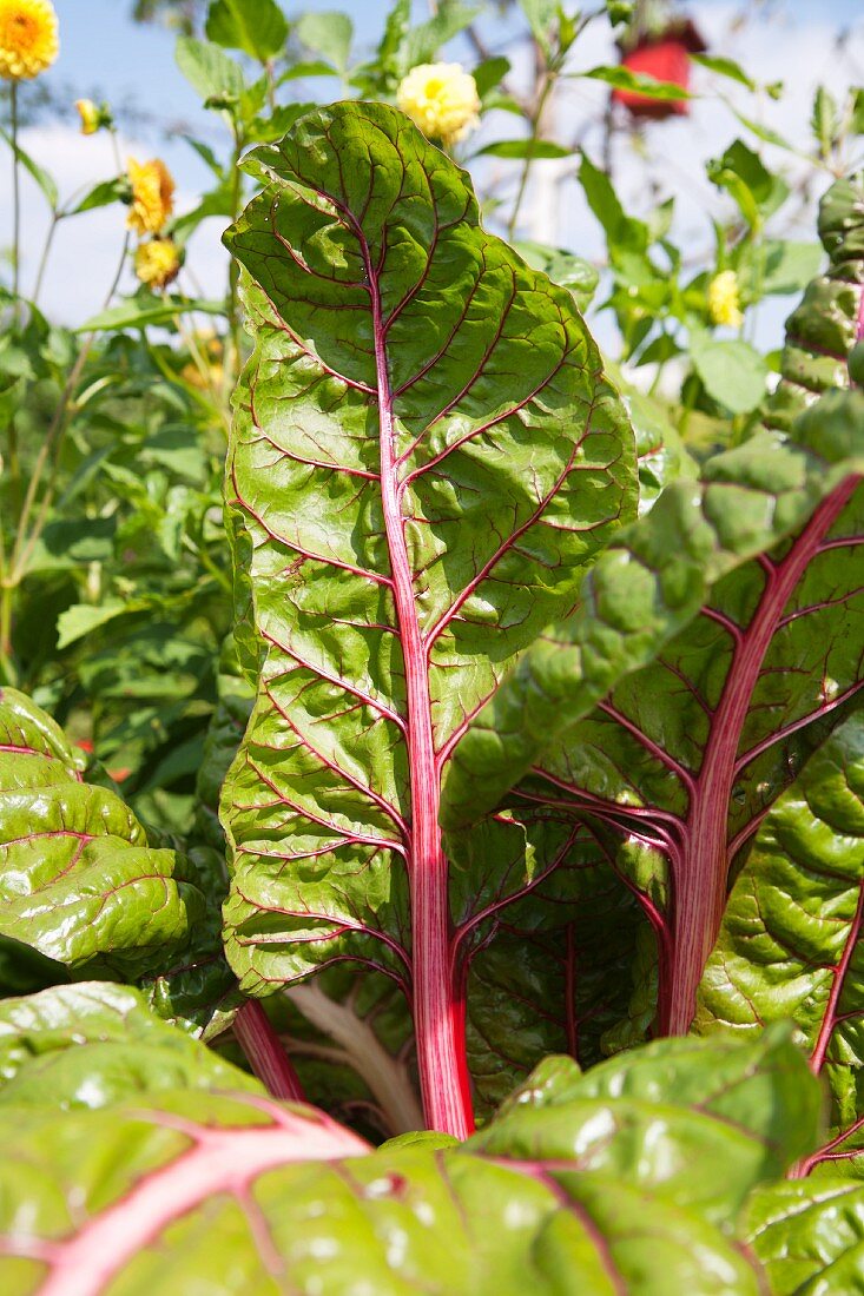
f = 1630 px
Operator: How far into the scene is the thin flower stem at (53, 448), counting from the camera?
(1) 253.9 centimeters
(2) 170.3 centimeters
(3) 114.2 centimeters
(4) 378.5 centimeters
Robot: (3) 114.2 centimeters
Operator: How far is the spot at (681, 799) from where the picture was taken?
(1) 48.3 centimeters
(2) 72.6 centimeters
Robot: (2) 72.6 centimeters
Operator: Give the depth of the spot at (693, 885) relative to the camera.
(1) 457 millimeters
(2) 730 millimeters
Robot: (2) 730 millimeters
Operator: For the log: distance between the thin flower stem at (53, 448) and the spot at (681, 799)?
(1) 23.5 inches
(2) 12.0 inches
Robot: (1) 23.5 inches
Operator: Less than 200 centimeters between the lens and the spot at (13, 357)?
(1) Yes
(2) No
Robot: (1) Yes
